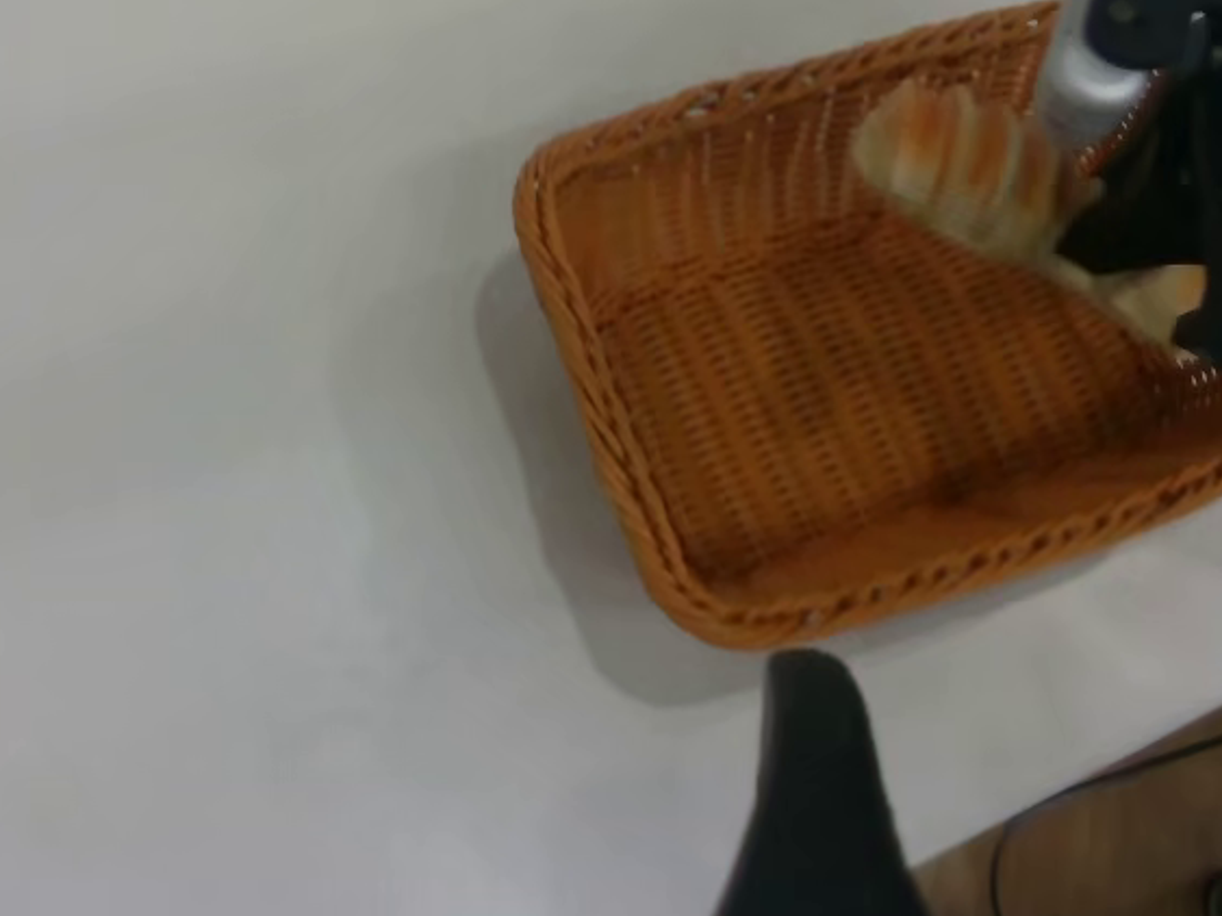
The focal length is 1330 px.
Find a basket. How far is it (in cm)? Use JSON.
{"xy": [804, 406], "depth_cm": 53.1}
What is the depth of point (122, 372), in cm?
48.8
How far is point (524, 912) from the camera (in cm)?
43.2
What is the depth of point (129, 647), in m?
0.45
